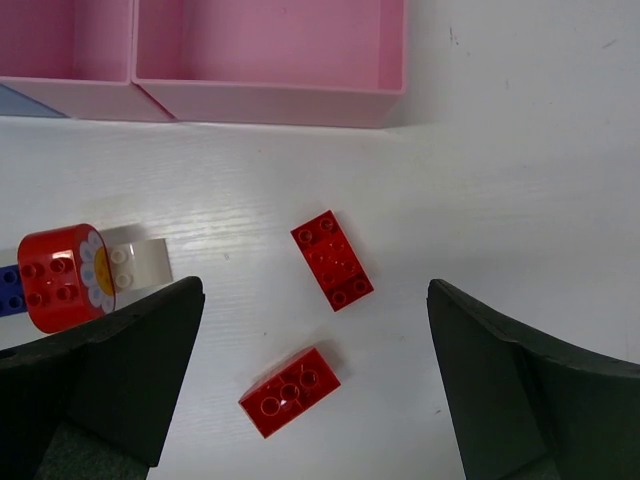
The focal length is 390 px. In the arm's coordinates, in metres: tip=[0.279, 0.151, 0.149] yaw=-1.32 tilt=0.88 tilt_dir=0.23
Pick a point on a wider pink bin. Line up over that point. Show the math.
Wider pink bin: at (270, 100)
Spot straight below the gripper: (318, 267)
Gap right in the picture ≈ -0.028 m
Gap up in the picture ≈ 0.101 m
Picture right, in the arm's axes = (cos(yaw), sin(yaw)) = (cos(-1.32), sin(-1.32)) = (0.248, -0.969)
Picture up, in the arm's axes = (-sin(yaw), cos(yaw)) = (0.969, 0.248)
Move = gap right · picture right + gap up · picture up = -0.028 · (0.248, -0.969) + 0.101 · (0.969, 0.248) = (0.091, 0.052) m
Goal = tip + move = (0.279, 0.151) + (0.091, 0.052) = (0.370, 0.203) m
Distance to move = √(0.091² + 0.052²) = 0.105 m
Already lined up (within 0.02 m)? 0.105 ≥ 0.02, so no
